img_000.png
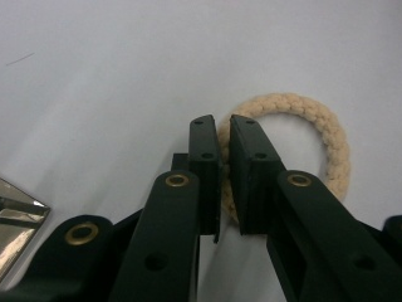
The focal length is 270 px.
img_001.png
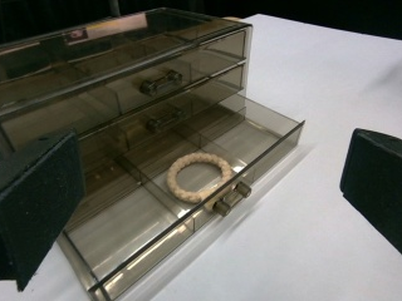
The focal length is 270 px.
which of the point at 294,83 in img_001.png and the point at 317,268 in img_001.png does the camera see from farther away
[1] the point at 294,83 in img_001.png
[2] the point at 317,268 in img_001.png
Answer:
1
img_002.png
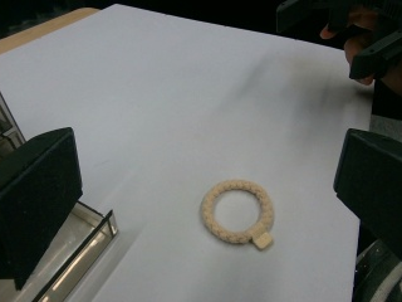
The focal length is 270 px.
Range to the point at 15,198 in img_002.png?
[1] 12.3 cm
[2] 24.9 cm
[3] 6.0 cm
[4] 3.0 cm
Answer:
3
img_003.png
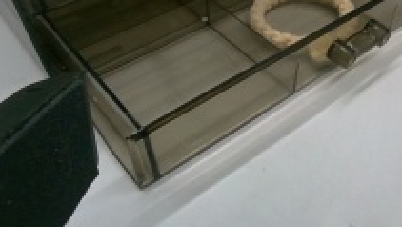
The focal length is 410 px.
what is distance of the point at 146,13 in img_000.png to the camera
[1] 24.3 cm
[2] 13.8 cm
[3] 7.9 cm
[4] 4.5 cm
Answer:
2
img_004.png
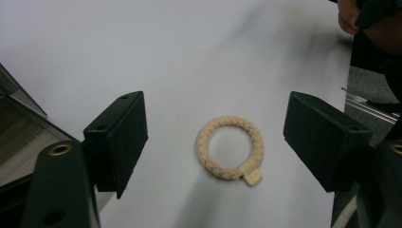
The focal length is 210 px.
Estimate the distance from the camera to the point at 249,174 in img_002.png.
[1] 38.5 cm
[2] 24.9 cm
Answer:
2
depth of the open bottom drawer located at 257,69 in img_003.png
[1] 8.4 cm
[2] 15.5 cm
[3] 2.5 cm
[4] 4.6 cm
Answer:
2
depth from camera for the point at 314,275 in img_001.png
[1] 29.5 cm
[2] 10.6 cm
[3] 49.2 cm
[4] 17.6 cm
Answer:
4
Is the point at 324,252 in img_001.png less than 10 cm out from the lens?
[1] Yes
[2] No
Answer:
2
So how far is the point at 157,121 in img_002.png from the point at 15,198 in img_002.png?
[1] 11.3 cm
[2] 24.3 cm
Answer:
2
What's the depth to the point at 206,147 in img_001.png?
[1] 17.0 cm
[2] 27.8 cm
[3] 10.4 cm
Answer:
2
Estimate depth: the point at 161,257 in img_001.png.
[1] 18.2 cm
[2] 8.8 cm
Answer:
1
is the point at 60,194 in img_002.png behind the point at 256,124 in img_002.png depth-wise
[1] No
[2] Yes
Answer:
1
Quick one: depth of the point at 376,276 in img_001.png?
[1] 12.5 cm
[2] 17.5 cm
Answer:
2
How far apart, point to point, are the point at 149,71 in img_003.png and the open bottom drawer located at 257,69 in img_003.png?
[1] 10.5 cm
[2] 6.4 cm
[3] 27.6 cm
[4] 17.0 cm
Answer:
2
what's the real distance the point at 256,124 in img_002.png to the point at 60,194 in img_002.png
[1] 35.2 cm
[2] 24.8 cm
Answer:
2
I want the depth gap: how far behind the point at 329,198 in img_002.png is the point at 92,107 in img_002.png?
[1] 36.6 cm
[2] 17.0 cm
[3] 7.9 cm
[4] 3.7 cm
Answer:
3
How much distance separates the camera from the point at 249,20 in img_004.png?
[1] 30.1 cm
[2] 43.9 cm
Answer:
1
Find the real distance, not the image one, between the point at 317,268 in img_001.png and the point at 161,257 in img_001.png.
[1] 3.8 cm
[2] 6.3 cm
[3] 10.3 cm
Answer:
3
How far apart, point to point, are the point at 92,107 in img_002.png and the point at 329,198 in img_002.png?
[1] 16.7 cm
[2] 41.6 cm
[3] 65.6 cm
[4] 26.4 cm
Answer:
4
